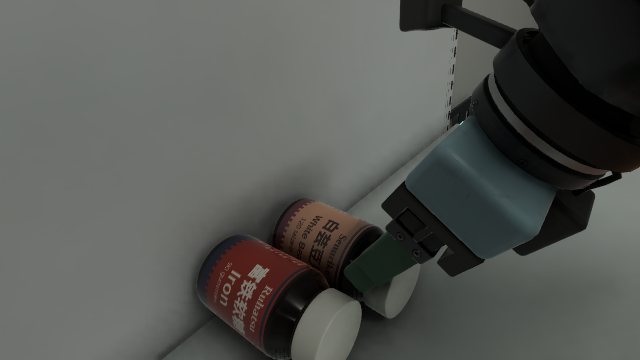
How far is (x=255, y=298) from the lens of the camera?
0.682 ft

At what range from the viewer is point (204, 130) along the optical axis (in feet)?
0.72

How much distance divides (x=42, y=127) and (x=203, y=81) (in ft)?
0.30

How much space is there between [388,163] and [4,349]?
38.7 centimetres

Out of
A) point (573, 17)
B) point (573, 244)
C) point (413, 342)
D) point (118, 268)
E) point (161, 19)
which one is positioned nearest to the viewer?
point (573, 17)

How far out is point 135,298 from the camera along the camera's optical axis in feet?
0.72

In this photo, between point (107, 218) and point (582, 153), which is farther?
point (107, 218)

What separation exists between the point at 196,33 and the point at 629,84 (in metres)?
0.21

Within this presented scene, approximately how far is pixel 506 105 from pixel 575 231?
0.216 ft

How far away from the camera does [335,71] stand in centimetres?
30.1

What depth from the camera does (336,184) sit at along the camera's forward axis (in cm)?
35.4

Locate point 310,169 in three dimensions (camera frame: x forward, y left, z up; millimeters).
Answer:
(314, 10, 11)

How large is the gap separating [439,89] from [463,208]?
406mm

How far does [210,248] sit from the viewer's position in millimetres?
253

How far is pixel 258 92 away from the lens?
0.24 m

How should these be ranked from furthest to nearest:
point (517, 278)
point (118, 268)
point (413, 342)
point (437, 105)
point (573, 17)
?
point (437, 105), point (517, 278), point (413, 342), point (118, 268), point (573, 17)

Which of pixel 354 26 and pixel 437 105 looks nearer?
pixel 354 26

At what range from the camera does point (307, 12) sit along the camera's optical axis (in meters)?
0.26

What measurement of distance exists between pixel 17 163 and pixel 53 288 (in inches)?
2.98

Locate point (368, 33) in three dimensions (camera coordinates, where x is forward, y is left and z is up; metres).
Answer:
(0.320, -0.050, 0.150)

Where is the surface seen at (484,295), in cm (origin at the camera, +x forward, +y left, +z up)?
(25.6, -13.5, -9.5)

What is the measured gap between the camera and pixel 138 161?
0.20m

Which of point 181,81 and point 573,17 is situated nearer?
point 573,17
